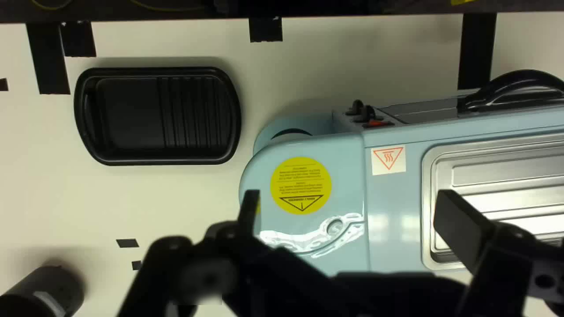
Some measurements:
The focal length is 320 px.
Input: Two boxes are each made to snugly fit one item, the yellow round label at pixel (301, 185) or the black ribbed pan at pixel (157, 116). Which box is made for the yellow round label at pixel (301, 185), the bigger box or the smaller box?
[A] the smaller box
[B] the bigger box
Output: A
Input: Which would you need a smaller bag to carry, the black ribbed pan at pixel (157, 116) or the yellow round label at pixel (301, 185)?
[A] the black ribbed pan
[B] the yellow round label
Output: B
